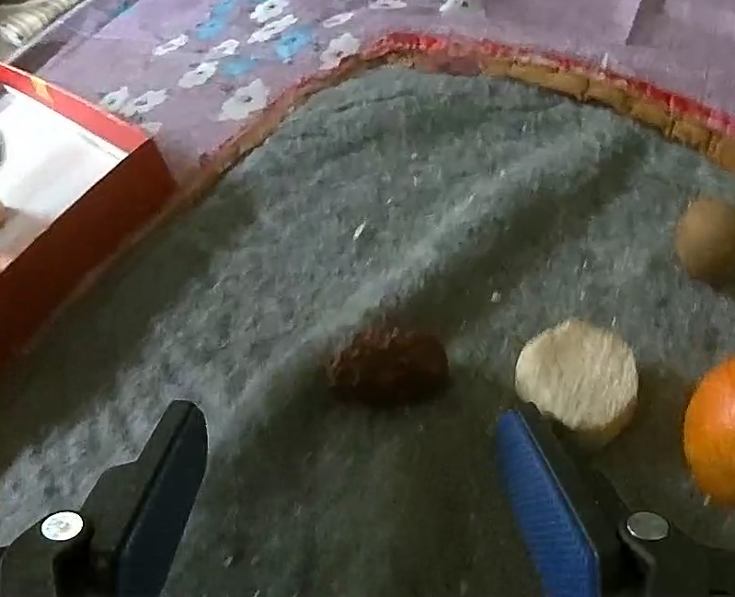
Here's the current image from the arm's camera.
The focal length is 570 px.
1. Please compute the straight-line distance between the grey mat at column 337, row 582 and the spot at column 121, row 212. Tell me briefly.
Estimated: 14.3 centimeters.
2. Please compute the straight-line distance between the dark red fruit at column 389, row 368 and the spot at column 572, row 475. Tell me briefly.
Estimated: 5.2 centimeters.
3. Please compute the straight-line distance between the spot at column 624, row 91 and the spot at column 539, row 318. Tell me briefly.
Estimated: 9.0 centimeters.
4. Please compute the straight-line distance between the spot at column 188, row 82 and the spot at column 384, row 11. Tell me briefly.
Estimated: 10.2 centimeters.
